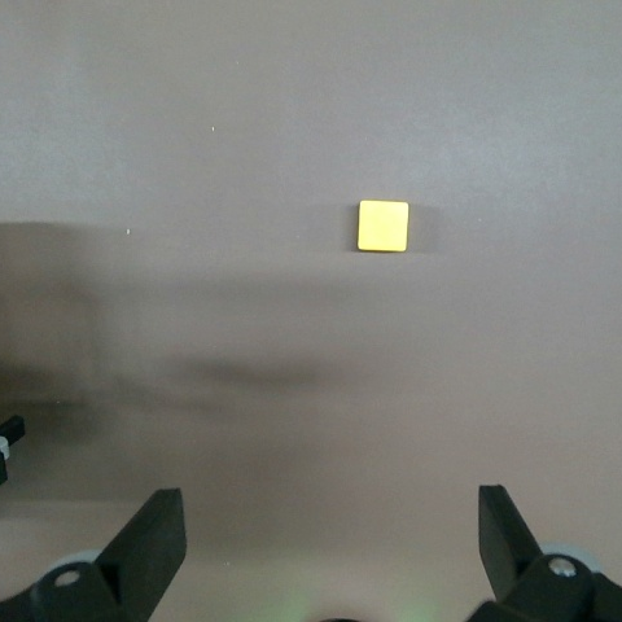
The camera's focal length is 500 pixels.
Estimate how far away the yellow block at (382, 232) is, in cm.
52.0
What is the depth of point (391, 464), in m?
0.618
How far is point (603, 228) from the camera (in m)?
0.549
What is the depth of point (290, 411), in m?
0.611
